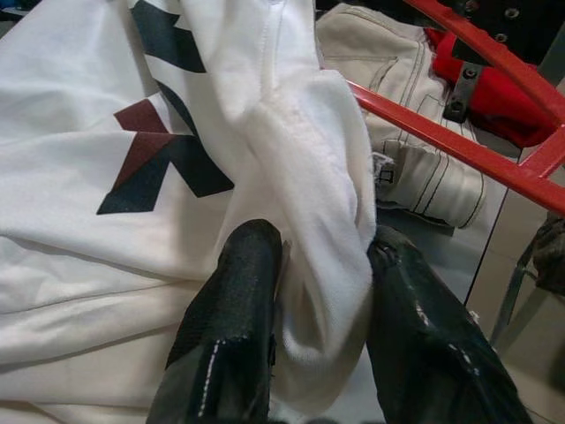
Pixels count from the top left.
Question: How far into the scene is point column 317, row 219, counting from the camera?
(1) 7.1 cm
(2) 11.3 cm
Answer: 1

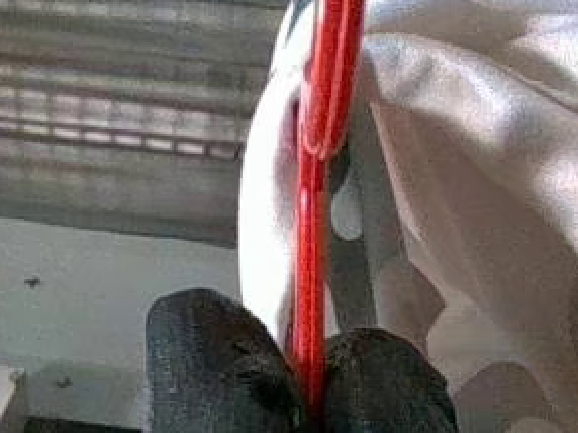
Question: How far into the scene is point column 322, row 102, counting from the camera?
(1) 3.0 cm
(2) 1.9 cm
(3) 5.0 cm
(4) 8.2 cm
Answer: 4

